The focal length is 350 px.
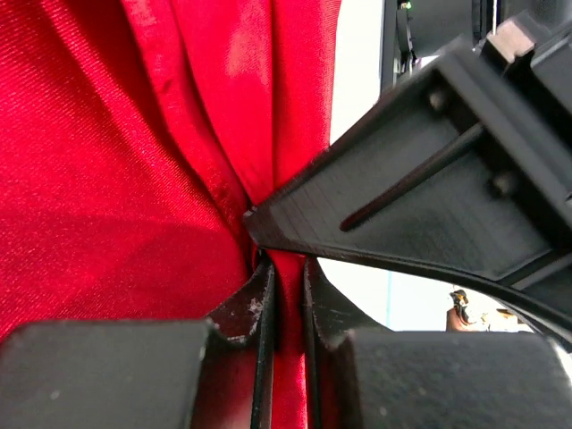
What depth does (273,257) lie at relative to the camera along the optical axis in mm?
129

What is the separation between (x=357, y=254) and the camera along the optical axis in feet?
0.36

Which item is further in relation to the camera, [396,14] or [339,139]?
[396,14]

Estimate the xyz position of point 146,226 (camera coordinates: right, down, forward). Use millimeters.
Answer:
(-48, 3, 115)

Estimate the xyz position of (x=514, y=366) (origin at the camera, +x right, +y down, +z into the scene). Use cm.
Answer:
(2.1, 1.4, 3.2)

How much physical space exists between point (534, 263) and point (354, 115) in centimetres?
17.5

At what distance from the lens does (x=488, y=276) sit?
3.81 inches

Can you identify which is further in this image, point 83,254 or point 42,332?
point 83,254

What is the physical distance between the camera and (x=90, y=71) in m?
0.10

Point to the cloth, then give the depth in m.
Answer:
[107,179], 0.107 m

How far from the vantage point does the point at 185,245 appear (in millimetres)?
124

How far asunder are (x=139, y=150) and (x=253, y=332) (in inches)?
2.79

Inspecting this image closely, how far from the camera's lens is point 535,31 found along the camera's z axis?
8.3 cm

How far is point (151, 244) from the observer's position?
11.7 centimetres

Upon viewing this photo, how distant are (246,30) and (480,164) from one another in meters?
0.10

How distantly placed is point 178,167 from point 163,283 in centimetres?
4.0

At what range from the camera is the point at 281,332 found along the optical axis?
0.13m

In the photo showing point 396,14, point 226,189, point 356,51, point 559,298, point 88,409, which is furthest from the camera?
point 396,14
